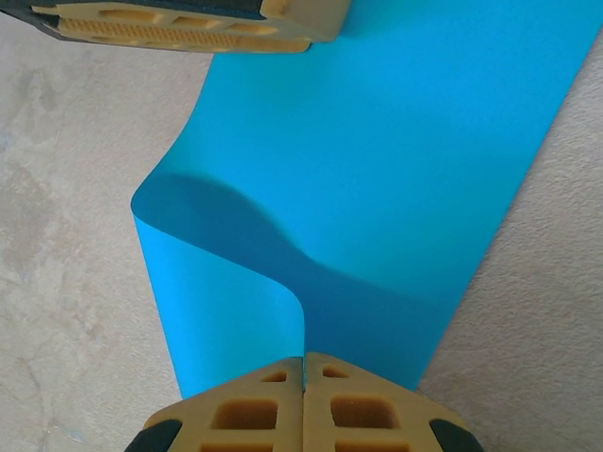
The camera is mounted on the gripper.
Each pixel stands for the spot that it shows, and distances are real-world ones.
Question: How far do you reckon the point at (348, 244) is from the point at (487, 359)? A rough figure will do.
Answer: Roughly 42mm

Question: Find the distance between the point at (455, 127) and the point at (198, 22). A rough figure will do.
Answer: Roughly 60mm

Question: Looking at this photo, what's the depth of the point at (282, 132)? A rough figure will do.
Answer: Roughly 112mm

Question: What distance separates the point at (249, 128) from the camera? A rough figure will do.
Answer: Roughly 117mm

Question: How far is the point at (600, 294) away from the point at (249, 128)? A rough figure will do.
Answer: Roughly 94mm

Question: Estimate the camera's range to the point at (348, 244). A rough figure will do.
Answer: Roughly 103mm

Question: How far away from the viewer does the point at (600, 294) sit? A rough figure will do.
Answer: Roughly 80mm

